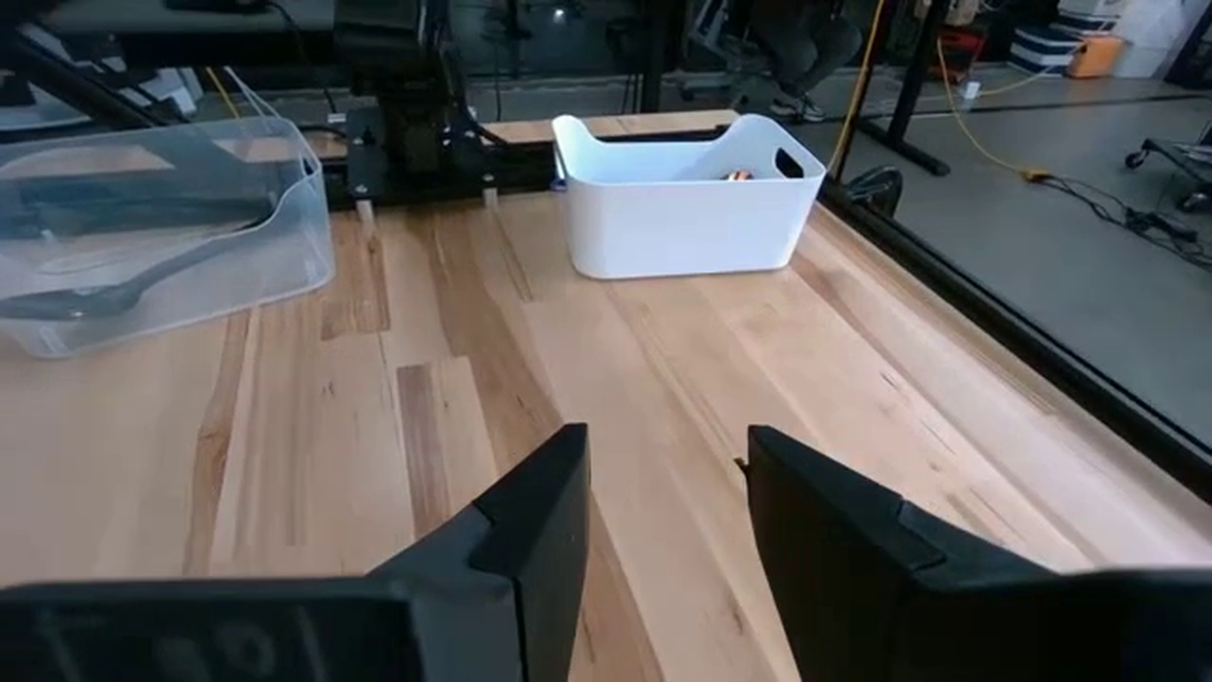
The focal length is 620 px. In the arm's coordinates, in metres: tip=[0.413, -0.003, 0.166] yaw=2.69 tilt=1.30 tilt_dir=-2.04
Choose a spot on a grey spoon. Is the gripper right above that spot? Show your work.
Grey spoon: at (95, 302)
Spot straight below the gripper: below the picture
Offset right in the picture ≈ -0.316 m
Offset up in the picture ≈ 0.227 m
Picture right, in the arm's axes = (cos(yaw), sin(yaw)) = (cos(2.69), sin(2.69)) = (-0.900, 0.436)
Picture up, in the arm's axes = (-sin(yaw), cos(yaw)) = (-0.436, -0.900)
Move = offset right × picture right + offset up × picture up = -0.316 × (-0.900, 0.436) + 0.227 × (-0.436, -0.900) = (0.185, -0.342) m
Goal = tip + move = (0.413, -0.003) + (0.185, -0.342) = (0.598, -0.345) m
Distance to move = √(0.185² + (-0.342)²) = 0.389 m
Lined up (within 0.02 m)? 0.389 ≥ 0.02, so no
